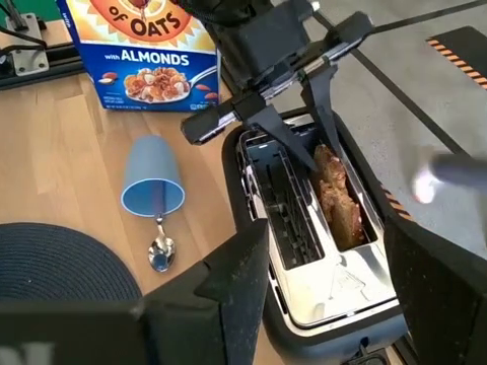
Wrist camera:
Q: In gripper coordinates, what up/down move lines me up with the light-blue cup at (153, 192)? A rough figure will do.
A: The gripper's vertical error to the light-blue cup at (153, 192), expressed in its own frame, is 125 mm down.
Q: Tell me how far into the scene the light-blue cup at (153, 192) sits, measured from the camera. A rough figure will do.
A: Roughly 474 mm.
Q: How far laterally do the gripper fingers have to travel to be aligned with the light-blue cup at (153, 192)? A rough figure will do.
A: 206 mm to the left to line up with the light-blue cup at (153, 192).
